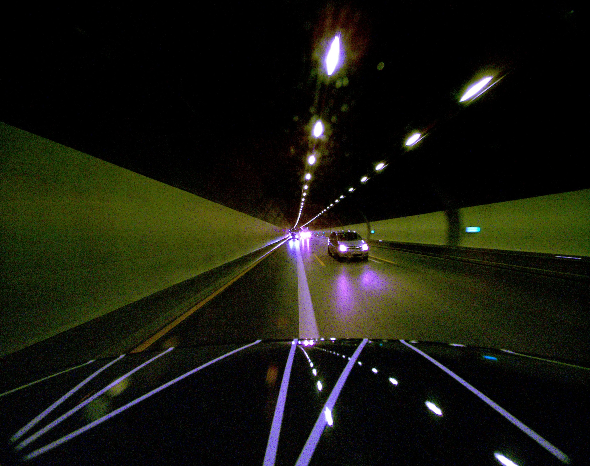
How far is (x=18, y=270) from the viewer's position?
2916 mm

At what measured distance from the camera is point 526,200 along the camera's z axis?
1137 cm

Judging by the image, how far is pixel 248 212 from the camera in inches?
631

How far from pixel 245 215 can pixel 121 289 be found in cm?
1128

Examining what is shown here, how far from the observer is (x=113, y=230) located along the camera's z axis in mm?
4490

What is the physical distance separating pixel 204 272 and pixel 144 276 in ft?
9.78

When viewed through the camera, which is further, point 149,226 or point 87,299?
point 149,226

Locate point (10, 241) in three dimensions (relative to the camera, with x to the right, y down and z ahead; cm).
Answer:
(-396, 8, 287)

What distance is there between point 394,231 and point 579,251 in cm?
1813

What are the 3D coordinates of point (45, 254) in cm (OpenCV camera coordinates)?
(-395, 31, 326)

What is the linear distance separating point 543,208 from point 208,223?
1678cm

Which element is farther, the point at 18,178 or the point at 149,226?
the point at 149,226

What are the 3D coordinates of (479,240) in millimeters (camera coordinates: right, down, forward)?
(12880, 375, 14516)

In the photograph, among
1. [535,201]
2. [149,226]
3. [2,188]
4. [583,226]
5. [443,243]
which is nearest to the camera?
[2,188]

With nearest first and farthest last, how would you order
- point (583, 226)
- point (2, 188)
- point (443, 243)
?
1. point (2, 188)
2. point (583, 226)
3. point (443, 243)

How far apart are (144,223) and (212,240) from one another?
14.0 feet

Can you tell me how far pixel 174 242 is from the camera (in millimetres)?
6682

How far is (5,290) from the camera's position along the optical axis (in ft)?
9.06

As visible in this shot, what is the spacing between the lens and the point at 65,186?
11.6ft

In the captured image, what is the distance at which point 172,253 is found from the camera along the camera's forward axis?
6.48 m

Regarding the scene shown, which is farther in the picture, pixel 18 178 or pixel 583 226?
pixel 583 226

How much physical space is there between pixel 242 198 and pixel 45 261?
405 inches

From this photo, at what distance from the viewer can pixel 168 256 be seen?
6.28 m
